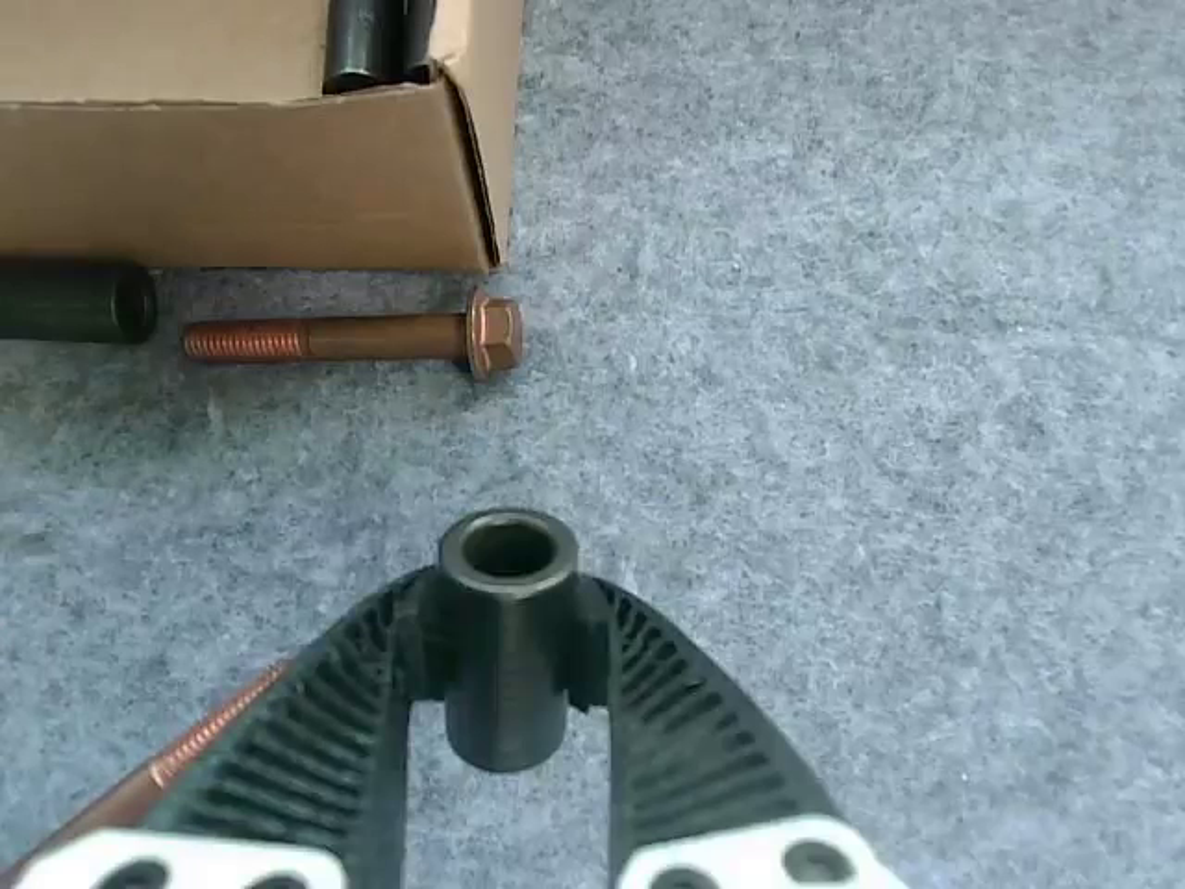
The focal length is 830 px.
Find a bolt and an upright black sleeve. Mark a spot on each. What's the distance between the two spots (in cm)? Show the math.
Bolt: pixel (354, 338), depth ≈ 18.1 cm
Upright black sleeve: pixel (497, 704), depth ≈ 11.5 cm
Gap in the image plane ≈ 7.1 cm
Depth gap = 18.1 - 11.5 = 6.6 cm
Distance = sqrt(gap in the image plane^2 + depth gap^2) = sqrt(7.1^2 + 6.6^2) = 9.7 cm
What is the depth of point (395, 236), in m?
0.177
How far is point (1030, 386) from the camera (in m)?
0.184
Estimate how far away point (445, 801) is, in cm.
16.3
